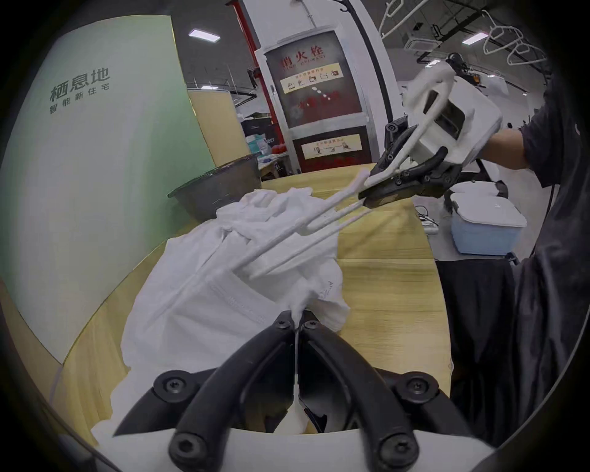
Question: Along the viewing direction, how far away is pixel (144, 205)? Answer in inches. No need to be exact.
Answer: 19 inches from the camera.

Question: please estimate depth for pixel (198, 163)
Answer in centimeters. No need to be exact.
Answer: About 71 centimeters.

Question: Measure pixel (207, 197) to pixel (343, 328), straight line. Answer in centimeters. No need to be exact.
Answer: Around 49 centimeters, point to point.

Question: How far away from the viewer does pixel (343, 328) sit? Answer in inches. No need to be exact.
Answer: The camera is 6 inches from pixel (343, 328).

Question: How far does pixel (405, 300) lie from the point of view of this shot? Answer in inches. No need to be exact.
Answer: Roughly 6 inches.

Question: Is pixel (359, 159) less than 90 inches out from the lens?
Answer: yep

